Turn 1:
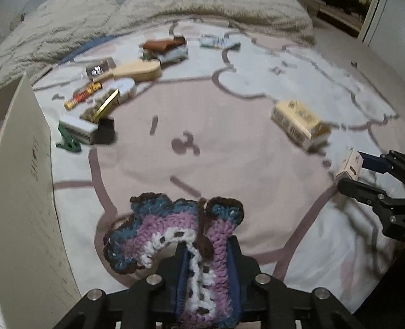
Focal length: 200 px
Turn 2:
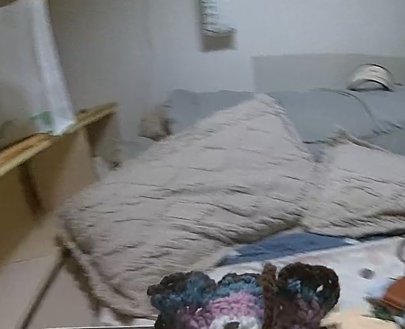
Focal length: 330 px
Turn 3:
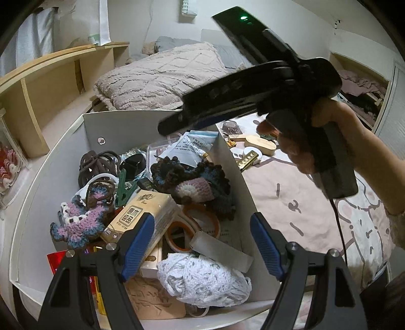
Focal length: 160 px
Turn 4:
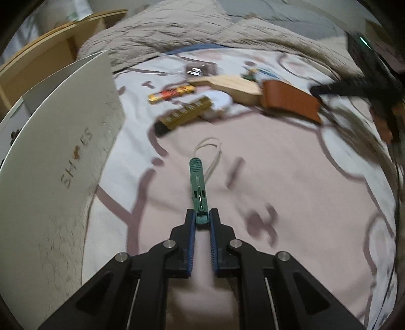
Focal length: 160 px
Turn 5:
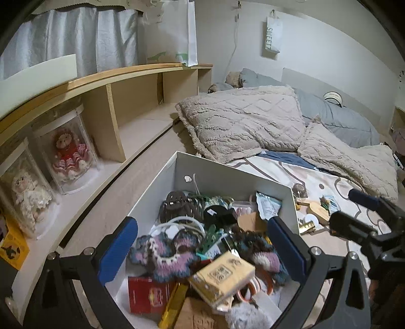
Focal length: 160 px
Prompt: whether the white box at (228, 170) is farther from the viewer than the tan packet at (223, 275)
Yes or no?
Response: yes

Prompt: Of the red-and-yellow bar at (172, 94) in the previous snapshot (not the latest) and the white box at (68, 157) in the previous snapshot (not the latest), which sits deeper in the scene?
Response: the red-and-yellow bar

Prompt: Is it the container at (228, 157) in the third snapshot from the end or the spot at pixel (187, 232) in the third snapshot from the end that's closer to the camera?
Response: the spot at pixel (187, 232) in the third snapshot from the end

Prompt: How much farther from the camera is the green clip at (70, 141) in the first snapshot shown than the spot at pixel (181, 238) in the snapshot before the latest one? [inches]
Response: 5.1 inches

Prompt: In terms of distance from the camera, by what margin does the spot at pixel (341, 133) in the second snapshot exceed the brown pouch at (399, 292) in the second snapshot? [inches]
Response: approximately 21.3 inches

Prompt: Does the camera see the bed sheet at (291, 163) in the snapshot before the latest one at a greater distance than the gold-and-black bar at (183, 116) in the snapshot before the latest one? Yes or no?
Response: no

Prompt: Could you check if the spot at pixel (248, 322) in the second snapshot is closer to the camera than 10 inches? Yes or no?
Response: yes

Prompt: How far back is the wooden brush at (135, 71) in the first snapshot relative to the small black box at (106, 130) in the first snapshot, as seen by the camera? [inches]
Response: approximately 3.2 inches

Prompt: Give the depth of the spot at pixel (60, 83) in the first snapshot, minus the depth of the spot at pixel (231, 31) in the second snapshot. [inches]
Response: -31.9 inches

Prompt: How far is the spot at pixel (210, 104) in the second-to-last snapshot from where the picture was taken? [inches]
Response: approximately 7.2 inches

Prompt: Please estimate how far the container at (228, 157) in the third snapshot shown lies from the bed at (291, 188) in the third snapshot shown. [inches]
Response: approximately 8.2 inches

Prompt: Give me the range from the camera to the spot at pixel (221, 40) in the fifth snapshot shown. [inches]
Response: approximately 34.4 inches

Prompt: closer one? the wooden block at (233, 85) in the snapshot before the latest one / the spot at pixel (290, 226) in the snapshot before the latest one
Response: the spot at pixel (290, 226) in the snapshot before the latest one

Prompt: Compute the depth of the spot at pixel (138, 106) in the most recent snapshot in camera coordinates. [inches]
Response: approximately 30.5 inches

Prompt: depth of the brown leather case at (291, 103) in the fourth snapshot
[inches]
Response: approximately 6.7 inches

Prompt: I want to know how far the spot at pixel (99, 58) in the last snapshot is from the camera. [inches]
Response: approximately 17.6 inches

